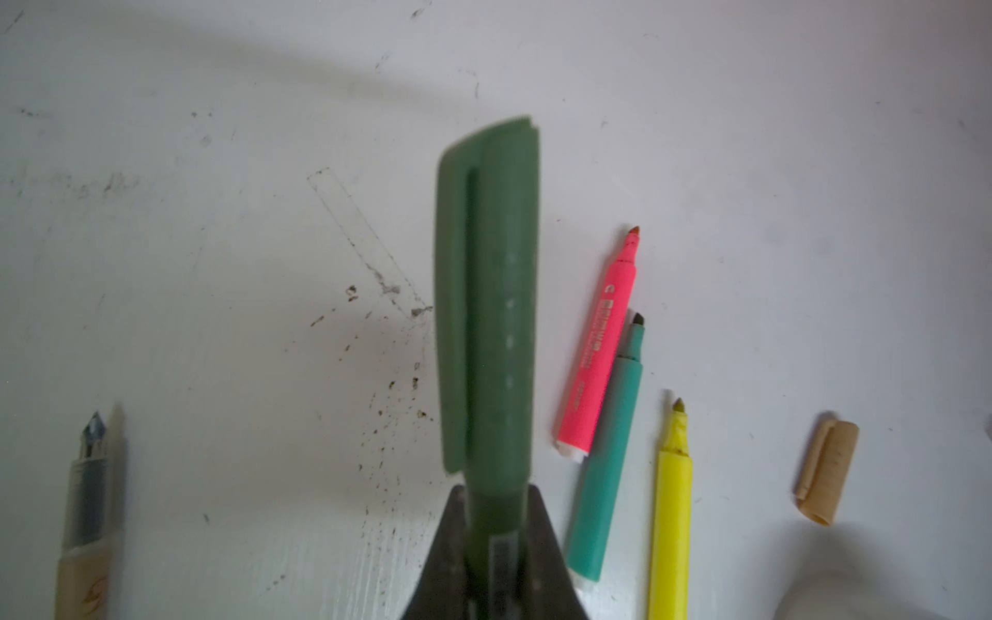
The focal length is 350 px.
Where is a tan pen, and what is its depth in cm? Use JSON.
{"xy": [84, 562], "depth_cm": 11.8}
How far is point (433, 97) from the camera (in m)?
0.194
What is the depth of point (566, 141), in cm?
20.7
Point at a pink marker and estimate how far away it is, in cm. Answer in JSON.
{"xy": [584, 405], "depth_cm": 16.2}
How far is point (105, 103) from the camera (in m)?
0.156
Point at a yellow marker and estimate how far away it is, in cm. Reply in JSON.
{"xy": [673, 494], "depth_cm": 16.4}
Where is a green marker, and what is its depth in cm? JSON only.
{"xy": [597, 496], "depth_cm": 15.6}
